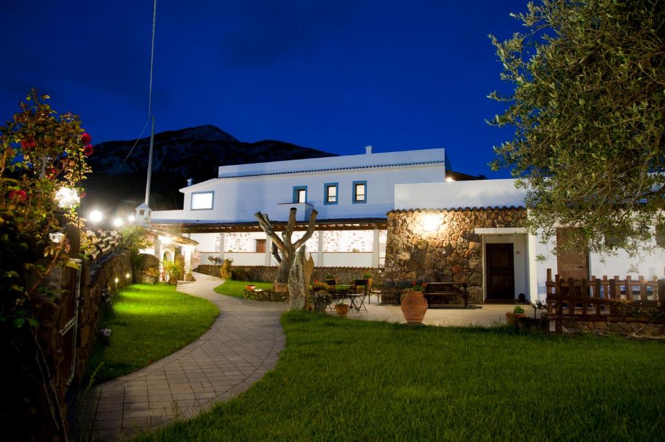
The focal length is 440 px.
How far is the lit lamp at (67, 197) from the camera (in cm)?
518.8
